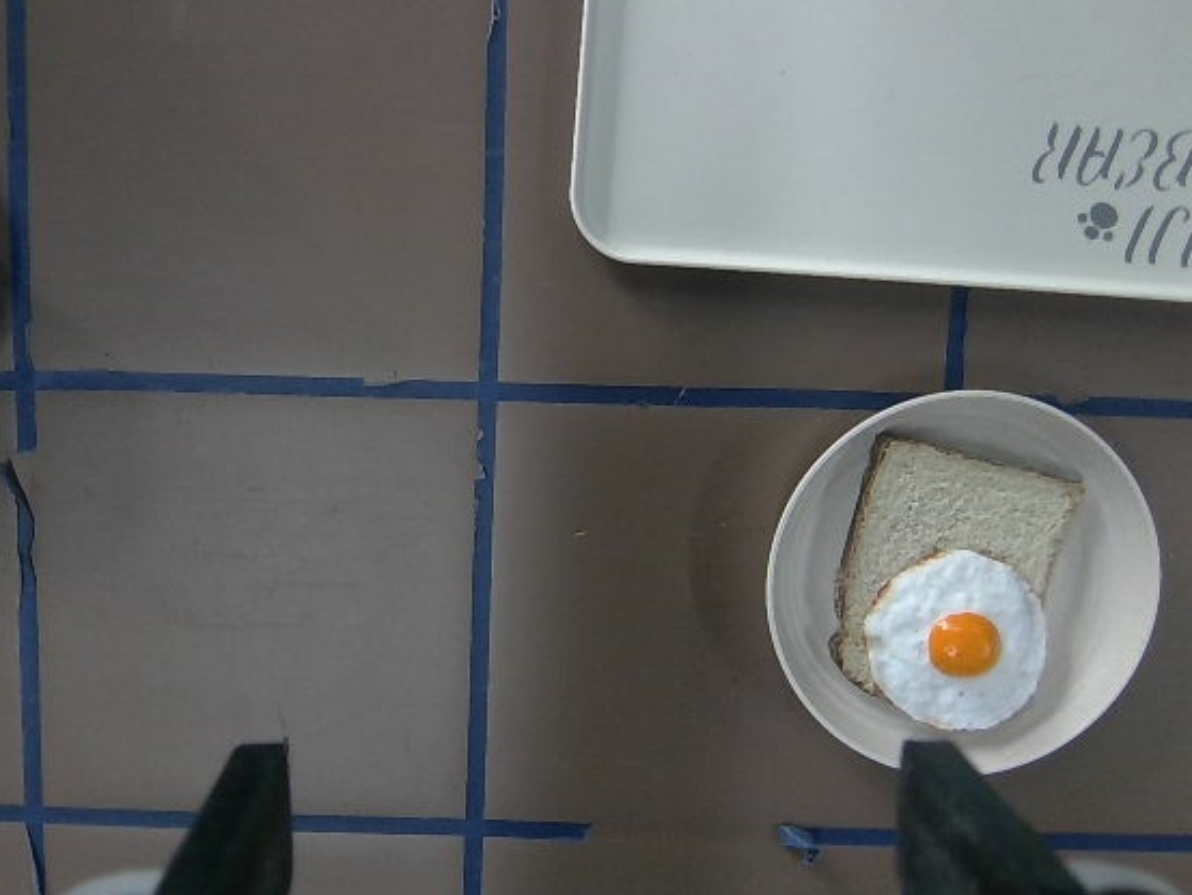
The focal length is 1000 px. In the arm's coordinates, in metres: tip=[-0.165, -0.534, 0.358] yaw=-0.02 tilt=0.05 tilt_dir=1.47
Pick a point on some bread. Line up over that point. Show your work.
Bread: pixel (930, 501)
Spot straight below the gripper: (535, 476)
Offset right in the image ≈ 0.196 m
Offset up in the image ≈ -0.015 m
Image right, in the arm's axes = (cos(yaw), sin(yaw)) = (cos(-0.02), sin(-0.02)) = (1.000, -0.020)
Image up, in the arm's axes = (-sin(yaw), cos(yaw)) = (0.020, 1.000)
Move = offset right × image right + offset up × image up = 0.196 × (1.000, -0.020) + (-0.015) × (0.020, 1.000) = (0.196, -0.019) m
Goal = tip + move = (-0.165, -0.534) + (0.196, -0.019) = (0.031, -0.553) m
Distance to move = √(0.196² + (-0.019)²) = 0.197 m
Already lined up (within 0.02 m)? 0.197 ≥ 0.02, so no
